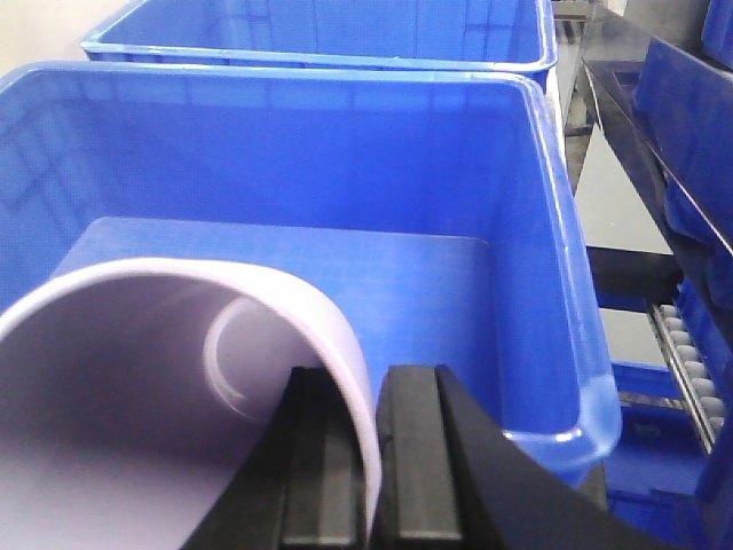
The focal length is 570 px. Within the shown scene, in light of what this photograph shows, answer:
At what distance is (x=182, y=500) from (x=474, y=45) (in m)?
0.71

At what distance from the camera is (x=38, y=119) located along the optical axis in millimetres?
471

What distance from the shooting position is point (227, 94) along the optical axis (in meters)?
0.46

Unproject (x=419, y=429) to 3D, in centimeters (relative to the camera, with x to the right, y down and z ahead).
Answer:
(0.9, 2.9, 9.5)

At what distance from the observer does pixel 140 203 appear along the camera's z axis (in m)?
0.54

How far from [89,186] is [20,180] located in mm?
75

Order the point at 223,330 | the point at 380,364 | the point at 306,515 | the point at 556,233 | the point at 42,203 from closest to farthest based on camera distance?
the point at 306,515 → the point at 223,330 → the point at 556,233 → the point at 380,364 → the point at 42,203

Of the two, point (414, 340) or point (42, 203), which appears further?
point (42, 203)

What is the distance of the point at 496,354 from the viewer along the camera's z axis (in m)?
0.43

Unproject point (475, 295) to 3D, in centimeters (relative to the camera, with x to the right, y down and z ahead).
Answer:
(9.3, 3.3, 47.4)

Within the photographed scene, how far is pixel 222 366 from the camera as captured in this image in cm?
18.1

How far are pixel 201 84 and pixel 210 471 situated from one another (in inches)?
14.64

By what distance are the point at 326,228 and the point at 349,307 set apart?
0.10m

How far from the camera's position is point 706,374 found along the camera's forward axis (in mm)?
792

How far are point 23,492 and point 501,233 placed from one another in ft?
1.34

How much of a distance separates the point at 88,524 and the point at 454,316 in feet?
1.19

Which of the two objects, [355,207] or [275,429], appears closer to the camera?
[275,429]

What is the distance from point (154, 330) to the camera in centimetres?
14.9

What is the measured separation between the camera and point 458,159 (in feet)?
1.54

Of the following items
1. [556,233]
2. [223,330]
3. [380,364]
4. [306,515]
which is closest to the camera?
[306,515]

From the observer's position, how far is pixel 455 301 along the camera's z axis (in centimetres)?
47.0

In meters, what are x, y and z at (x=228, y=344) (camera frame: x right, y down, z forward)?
(-0.044, 0.028, 0.181)
